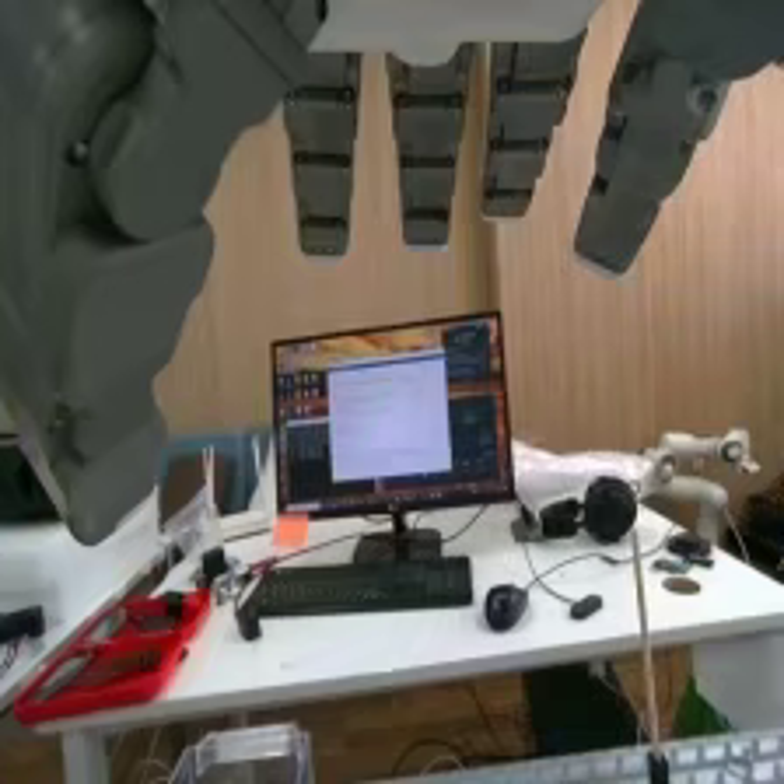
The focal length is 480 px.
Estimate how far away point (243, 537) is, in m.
1.32
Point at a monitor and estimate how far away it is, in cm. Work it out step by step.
Position in the image: (386, 421)
Edge pixels: (278, 447), (508, 429)
Span in the image = sqrt((508 - 278)**2 + (447 - 429)**2) = 231 px
Real span ~ 52.0 cm
Distance from the camera = focal length * real span / span in the image = 480 * 52.0 / 231 = 108.1 cm
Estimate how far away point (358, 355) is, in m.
1.10
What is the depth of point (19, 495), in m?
1.01
